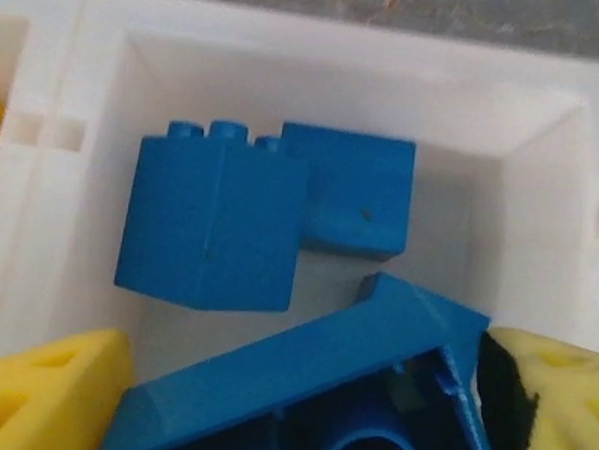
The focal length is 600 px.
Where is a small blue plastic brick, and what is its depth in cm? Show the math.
Position in the image: (362, 174)
Edge pixels: (335, 251), (351, 133)
Apparent span = √((351 - 335)² + (251 - 133)²) = 119 px
Actual span ≈ 3.3 cm
Distance = focal length · actual span / apparent span = 600 · 3.3 / 119 = 16.6 cm
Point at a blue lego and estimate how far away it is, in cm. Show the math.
Position in the image: (211, 237)
Edge pixels: (198, 309), (233, 123)
Apparent span = √((233 - 198)² + (309 - 123)²) = 189 px
Actual span ≈ 4.3 cm
Distance = focal length · actual span / apparent span = 600 · 4.3 / 189 = 13.7 cm
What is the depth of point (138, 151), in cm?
15.0
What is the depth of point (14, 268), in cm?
11.4
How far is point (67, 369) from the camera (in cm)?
7.7
